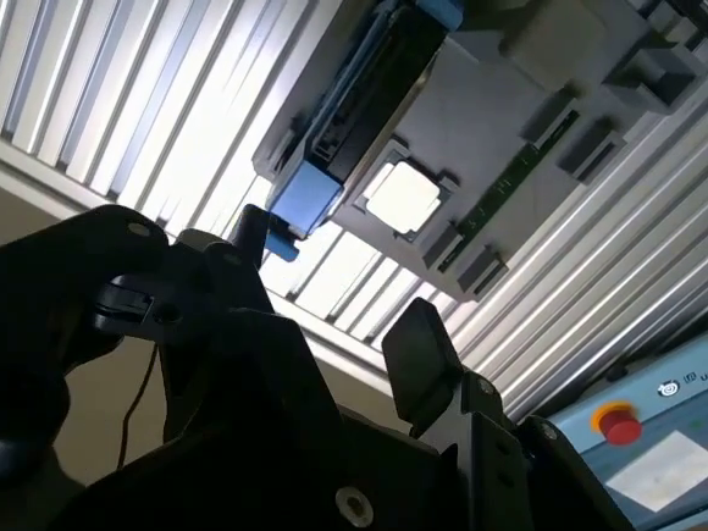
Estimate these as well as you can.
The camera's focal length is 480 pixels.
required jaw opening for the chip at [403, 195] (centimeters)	4.9
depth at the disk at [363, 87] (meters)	0.184
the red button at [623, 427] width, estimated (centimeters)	2.7
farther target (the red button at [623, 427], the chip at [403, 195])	red button
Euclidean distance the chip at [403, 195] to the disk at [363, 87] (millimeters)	160
